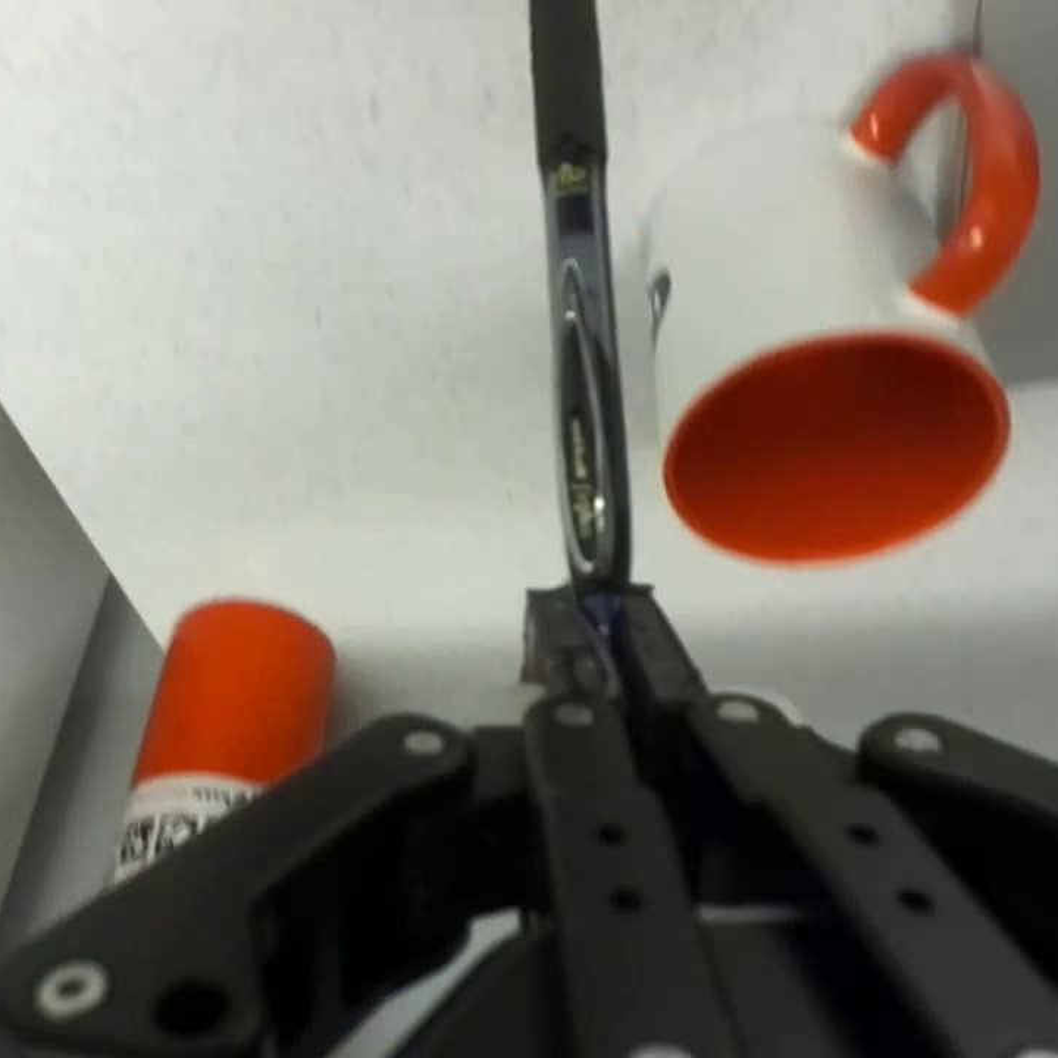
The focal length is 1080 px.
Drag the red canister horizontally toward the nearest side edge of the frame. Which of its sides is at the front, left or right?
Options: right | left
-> left
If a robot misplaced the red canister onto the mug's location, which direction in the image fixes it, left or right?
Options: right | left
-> left
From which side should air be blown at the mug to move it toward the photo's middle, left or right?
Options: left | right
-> right
